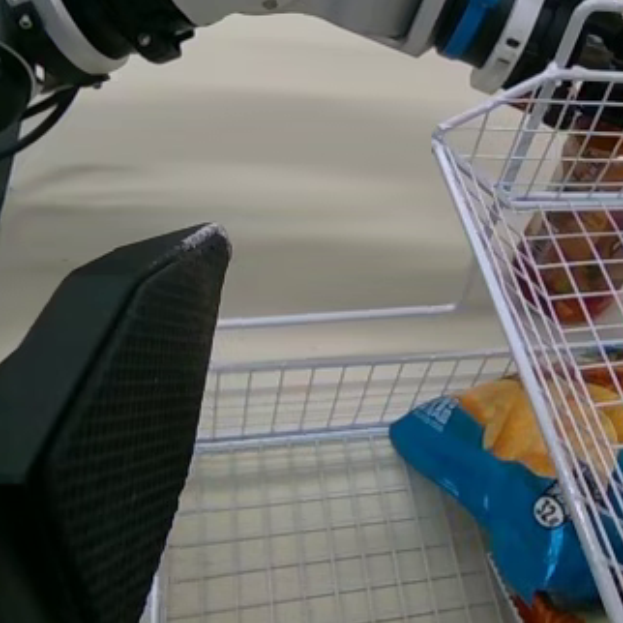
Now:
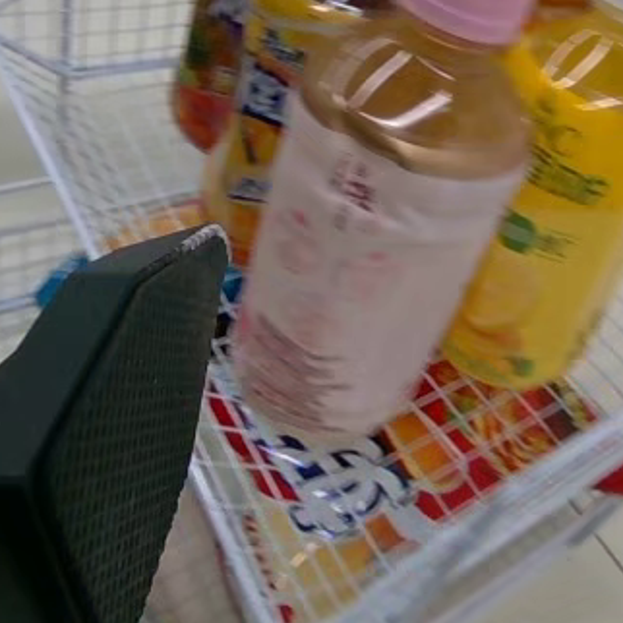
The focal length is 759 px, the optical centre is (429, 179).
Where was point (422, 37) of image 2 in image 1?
out of view
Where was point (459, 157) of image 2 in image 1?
out of view
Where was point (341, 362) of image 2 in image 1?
out of view
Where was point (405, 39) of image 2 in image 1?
out of view
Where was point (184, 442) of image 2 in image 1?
on the gripper
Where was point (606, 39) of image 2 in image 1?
out of view
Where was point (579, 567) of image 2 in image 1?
out of view
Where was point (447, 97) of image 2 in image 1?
out of view
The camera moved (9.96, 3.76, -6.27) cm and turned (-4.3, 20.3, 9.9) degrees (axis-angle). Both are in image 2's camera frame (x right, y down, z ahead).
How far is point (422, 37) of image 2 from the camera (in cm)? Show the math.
Match in image 1: out of view, so can't triangulate
Depth by eye: about 18.5 cm
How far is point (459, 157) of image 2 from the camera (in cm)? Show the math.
Match in image 1: out of view, so can't triangulate
Depth by eye: about 18.4 cm
